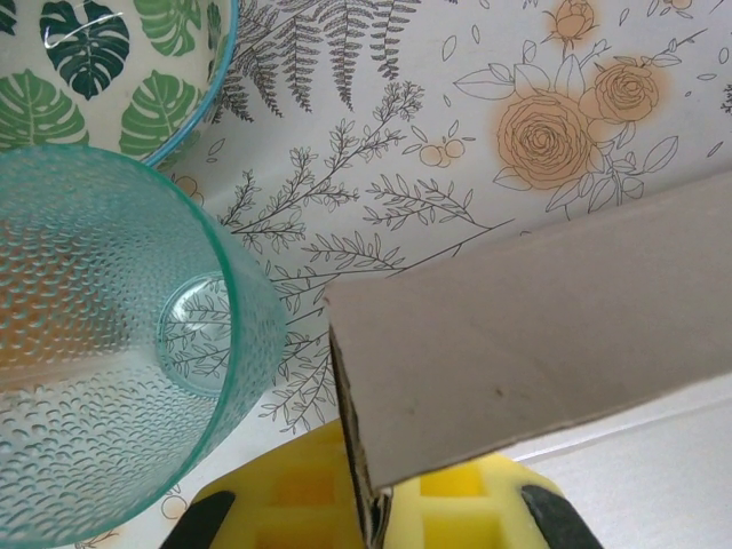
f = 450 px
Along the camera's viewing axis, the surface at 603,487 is 167 mm out.
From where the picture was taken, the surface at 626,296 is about 149 mm away.
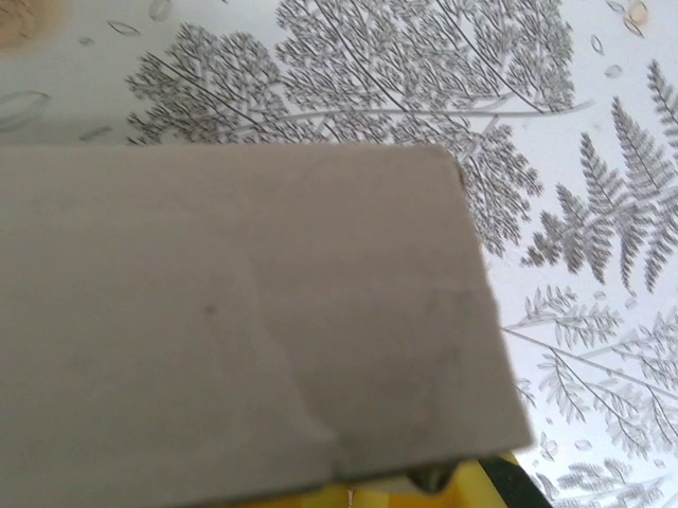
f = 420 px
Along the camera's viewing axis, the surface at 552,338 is 172 mm out.
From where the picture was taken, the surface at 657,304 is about 179 mm away.
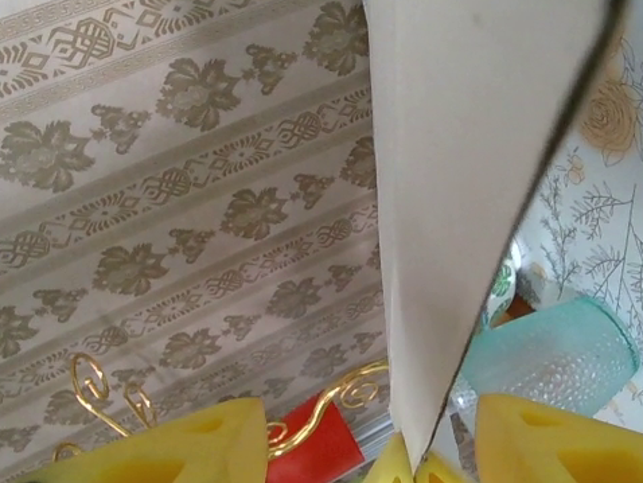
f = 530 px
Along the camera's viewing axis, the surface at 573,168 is 268 mm out.
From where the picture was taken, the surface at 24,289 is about 513 mm away.
